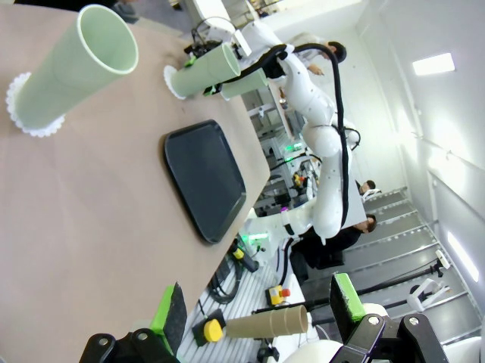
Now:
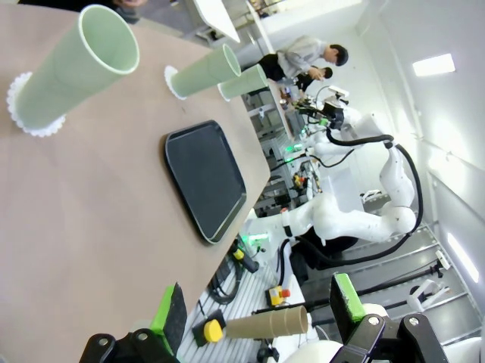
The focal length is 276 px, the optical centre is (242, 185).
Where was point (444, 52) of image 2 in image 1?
[444, 51]
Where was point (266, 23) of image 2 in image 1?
[265, 22]
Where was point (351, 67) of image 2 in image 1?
[350, 66]
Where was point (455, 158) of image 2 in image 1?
[455, 157]
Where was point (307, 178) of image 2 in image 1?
[307, 178]
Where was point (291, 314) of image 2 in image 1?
[291, 314]
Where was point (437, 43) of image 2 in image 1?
[437, 42]
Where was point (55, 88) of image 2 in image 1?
[54, 89]
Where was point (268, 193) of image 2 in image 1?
[268, 193]
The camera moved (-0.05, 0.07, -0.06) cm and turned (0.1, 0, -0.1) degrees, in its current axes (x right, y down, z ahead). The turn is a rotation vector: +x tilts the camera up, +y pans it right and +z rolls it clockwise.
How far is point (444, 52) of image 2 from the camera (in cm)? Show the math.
In image 1: (444, 51)
Lens distortion: too large to triangulate
Depth by eye ≈ 222.3 cm
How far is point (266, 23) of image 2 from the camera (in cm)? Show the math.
In image 1: (265, 22)
Lens distortion: too large to triangulate
Depth by eye ≈ 372.6 cm
